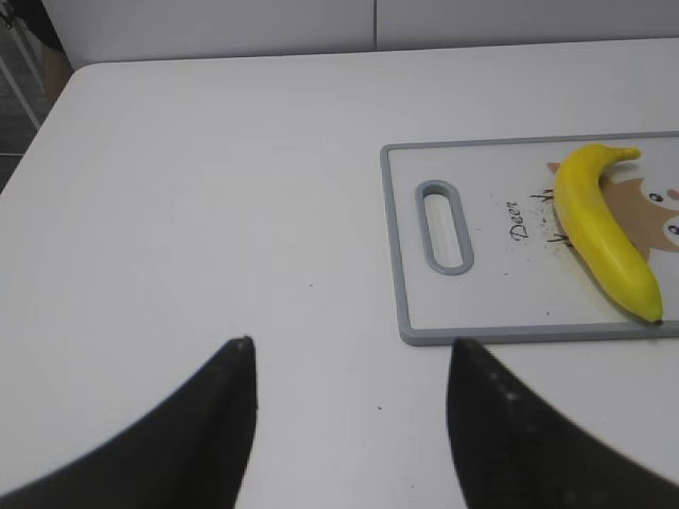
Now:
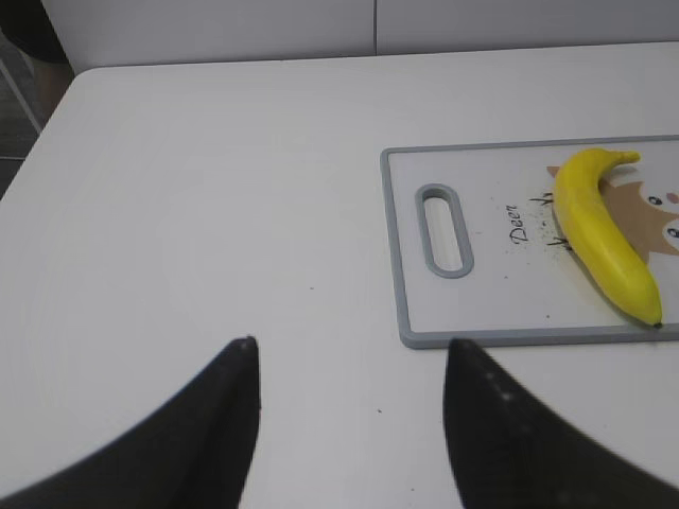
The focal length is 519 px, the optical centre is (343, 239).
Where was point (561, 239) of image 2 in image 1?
[562, 235]
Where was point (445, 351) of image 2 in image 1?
[447, 349]
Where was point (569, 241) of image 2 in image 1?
[569, 237]
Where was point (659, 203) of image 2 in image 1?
[660, 199]
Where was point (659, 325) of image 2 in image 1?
[659, 322]
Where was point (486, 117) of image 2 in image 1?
[486, 113]
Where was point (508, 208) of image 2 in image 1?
[509, 205]
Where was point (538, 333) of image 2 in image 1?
[538, 330]
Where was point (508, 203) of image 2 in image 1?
[509, 199]
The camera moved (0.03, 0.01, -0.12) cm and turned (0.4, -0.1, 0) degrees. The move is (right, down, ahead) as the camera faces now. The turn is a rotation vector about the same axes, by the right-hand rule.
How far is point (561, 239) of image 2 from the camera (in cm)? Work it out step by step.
Same point in image 1: (562, 235)
Lens distortion: small
With the camera's turn undone = (562, 235) rotated by (-0.4, 0.1, 0) degrees = (563, 239)
Disparity in x = 563 − 561 = 2 px, too small to triangulate
Depth ≈ 45.0 cm
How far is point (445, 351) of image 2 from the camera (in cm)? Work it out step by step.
Same point in image 1: (447, 349)
Lens distortion: small
With the camera's turn undone = (447, 349) rotated by (-0.4, 0.1, 0) degrees = (448, 353)
Disparity in x = 448 − 445 = 3 px, too small to triangulate
Depth ≈ 38.6 cm
